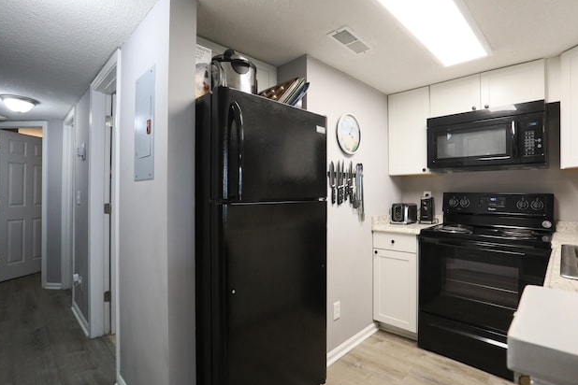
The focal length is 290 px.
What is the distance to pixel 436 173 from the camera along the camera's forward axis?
106 inches

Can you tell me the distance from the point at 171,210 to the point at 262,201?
42 cm

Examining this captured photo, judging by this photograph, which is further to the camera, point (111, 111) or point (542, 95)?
point (111, 111)

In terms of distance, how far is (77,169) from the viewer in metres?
3.02

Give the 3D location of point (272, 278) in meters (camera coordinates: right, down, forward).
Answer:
(-0.08, 0.42, 1.43)

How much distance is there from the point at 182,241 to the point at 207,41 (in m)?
1.25

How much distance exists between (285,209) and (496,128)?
6.14 ft

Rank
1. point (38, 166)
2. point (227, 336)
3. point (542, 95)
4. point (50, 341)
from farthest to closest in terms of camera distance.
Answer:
point (38, 166)
point (50, 341)
point (542, 95)
point (227, 336)

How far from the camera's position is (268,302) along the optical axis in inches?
55.6

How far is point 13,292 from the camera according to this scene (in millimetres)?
3664

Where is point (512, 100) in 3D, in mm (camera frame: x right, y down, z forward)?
(1688, -697, 2221)

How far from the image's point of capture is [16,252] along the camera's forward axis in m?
4.16

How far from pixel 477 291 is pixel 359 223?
952 millimetres

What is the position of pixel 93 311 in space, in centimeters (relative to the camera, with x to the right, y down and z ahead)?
(-167, 101, 251)

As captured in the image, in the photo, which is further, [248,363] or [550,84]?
[550,84]

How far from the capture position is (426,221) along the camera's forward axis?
9.14 ft

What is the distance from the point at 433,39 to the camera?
186 cm

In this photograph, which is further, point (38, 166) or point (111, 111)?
point (38, 166)

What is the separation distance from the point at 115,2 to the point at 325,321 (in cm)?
202

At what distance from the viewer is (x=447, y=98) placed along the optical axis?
2533 millimetres

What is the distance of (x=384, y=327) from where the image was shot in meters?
2.67

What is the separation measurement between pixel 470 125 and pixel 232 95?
2029 millimetres

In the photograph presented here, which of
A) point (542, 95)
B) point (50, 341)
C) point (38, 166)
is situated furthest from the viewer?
point (38, 166)
